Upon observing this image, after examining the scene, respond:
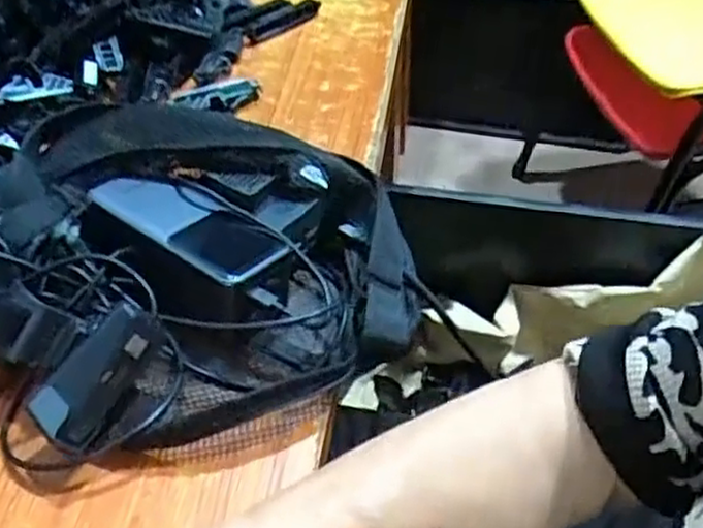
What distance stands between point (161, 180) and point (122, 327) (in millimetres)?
123

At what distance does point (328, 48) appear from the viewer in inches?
27.21

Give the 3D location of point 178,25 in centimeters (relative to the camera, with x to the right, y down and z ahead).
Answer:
(-14.5, -19.9, 63.7)

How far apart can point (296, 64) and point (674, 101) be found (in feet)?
2.057

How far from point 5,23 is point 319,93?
0.263 meters

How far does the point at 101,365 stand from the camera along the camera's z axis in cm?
38.7

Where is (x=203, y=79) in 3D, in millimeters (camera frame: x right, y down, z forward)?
(-123, -154, 635)

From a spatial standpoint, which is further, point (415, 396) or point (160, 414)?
point (415, 396)

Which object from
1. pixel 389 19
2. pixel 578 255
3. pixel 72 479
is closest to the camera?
pixel 72 479

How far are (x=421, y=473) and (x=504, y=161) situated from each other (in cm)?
129.6

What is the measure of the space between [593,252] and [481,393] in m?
0.739

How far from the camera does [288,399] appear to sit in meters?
0.396

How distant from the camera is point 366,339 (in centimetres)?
41.2

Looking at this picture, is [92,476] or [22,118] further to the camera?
[22,118]

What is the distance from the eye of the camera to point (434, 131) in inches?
62.11

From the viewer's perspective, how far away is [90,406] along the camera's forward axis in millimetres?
385

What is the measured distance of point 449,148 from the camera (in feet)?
5.148

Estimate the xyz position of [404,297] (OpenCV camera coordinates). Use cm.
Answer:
(3.2, 2.0, 46.1)

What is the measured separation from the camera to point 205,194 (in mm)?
462

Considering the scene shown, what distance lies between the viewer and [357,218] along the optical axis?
48.6 cm

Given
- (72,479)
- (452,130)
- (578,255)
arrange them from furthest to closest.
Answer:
(452,130) → (578,255) → (72,479)

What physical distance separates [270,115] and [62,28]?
0.192 m

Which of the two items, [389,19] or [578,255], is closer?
[389,19]
